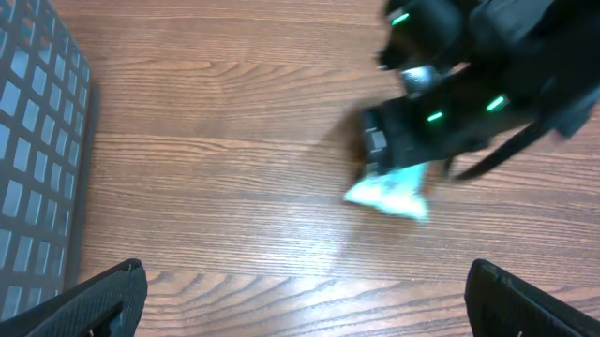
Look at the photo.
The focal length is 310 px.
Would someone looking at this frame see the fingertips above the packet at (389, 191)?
No.
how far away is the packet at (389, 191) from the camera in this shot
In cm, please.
Depth: 33.3 centimetres.
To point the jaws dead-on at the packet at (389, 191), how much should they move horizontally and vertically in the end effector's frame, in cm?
You'd move 9.7 centimetres to the right and 9.6 centimetres down.
